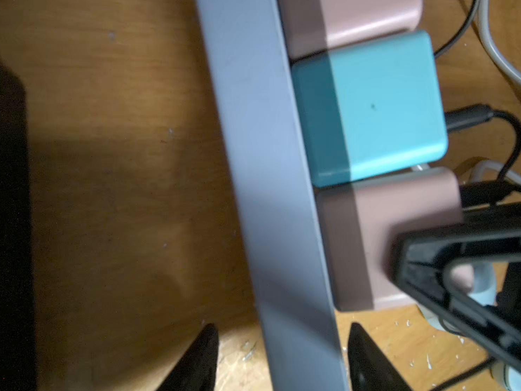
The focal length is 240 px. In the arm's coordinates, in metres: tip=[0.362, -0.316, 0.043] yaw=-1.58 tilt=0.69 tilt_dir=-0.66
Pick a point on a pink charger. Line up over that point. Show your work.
Pink charger: pixel (329, 17)
Going straight down, the gripper lands at: (278, 334)
Offset right in the image ≈ 0.005 m
Offset up in the image ≈ 0.106 m
Image right, in the arm's axes = (cos(yaw), sin(yaw)) = (cos(-1.58), sin(-1.58)) = (-0.009, -1.000)
Image up, in the arm's axes = (-sin(yaw), cos(yaw)) = (1.000, -0.009)
Move = offset right × image right + offset up × image up = 0.005 × (-0.009, -1.000) + 0.106 × (1.000, -0.009) = (0.106, -0.006) m
Goal = tip + move = (0.362, -0.316) + (0.106, -0.006) = (0.468, -0.322) m
Distance to move = √(0.106² + (-0.006)²) = 0.106 m
Lined up to begin with (within 0.02 m)? 0.106 ≥ 0.02, so no
